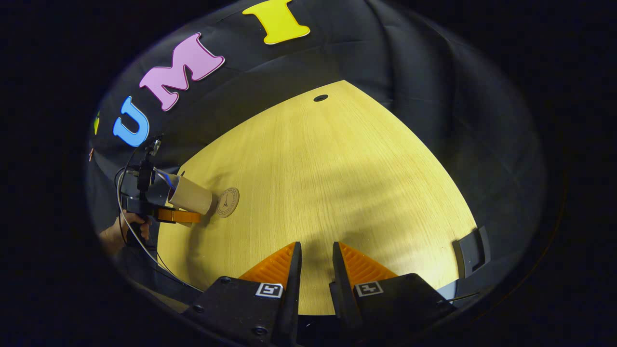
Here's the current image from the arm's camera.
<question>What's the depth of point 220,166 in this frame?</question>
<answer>~0.481 m.</answer>
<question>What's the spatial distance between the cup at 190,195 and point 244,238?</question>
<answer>~0.179 m.</answer>
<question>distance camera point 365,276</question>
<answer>~0.080 m.</answer>
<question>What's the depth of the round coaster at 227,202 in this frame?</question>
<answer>~0.351 m.</answer>
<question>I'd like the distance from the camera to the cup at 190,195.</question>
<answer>~0.288 m.</answer>
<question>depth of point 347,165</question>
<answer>~0.265 m.</answer>
